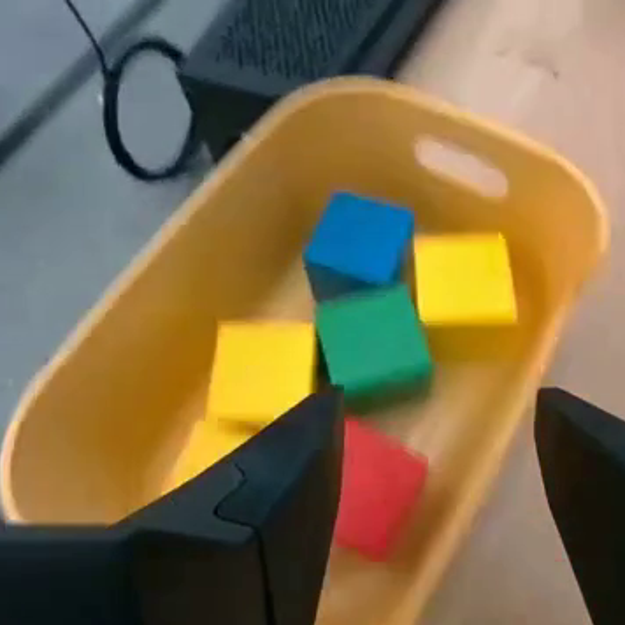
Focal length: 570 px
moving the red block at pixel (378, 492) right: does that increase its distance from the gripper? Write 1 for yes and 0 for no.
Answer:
0
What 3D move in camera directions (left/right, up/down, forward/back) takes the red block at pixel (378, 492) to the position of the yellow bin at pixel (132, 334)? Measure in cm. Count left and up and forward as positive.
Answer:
[6.4, 4.0, 0.2]
